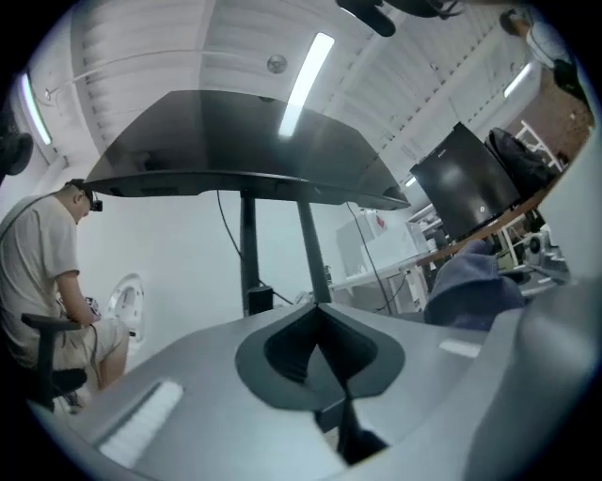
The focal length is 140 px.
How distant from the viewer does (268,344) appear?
61 mm

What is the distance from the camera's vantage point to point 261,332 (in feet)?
0.221

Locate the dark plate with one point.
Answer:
(245,141)

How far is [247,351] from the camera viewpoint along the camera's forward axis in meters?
0.052

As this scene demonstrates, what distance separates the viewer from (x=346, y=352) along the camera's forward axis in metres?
0.069

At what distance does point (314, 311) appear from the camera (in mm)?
95
